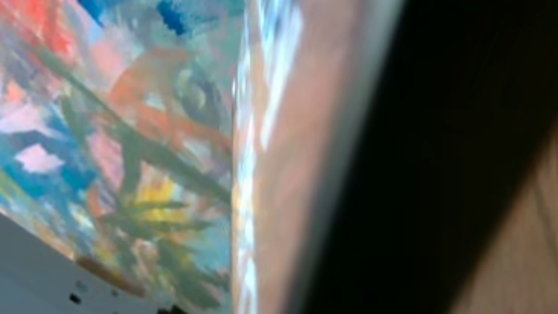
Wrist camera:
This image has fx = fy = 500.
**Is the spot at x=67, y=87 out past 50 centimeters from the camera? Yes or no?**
Yes.

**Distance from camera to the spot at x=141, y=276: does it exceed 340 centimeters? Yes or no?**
No.

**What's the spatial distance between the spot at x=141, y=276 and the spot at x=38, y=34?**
87.4 centimeters.

